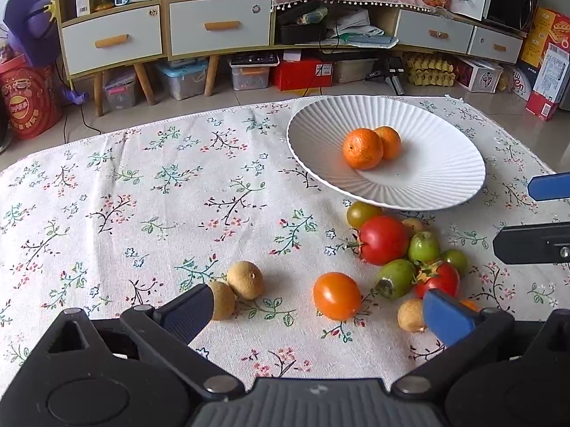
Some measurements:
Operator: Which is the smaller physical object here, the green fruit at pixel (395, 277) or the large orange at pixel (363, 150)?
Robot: the green fruit
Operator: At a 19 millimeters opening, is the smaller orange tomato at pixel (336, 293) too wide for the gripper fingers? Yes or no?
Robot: yes
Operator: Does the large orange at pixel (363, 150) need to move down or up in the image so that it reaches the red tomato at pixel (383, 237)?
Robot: down
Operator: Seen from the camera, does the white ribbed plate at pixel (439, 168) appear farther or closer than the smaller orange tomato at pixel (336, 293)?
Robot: farther
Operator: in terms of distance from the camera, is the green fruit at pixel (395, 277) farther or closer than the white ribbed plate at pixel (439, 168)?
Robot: closer
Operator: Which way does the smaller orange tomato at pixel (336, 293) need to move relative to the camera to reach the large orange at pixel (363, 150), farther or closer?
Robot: farther
